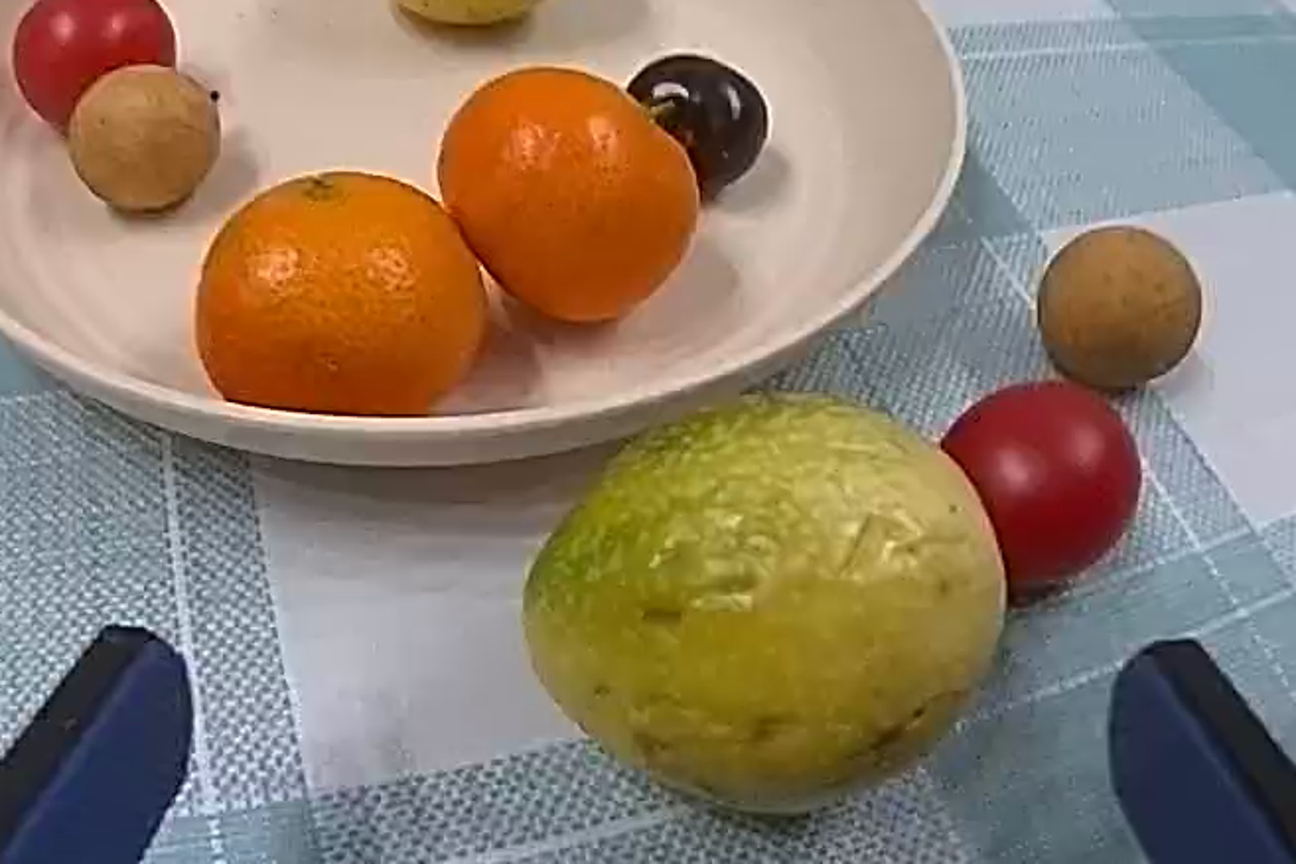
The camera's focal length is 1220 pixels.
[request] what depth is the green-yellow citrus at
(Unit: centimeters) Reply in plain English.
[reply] 11.4 centimetres, roughly.
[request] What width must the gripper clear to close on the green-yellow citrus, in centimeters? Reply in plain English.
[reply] I'd estimate 4.6 centimetres.
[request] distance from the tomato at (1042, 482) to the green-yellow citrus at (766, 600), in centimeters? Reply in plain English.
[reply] My estimate is 5.8 centimetres.
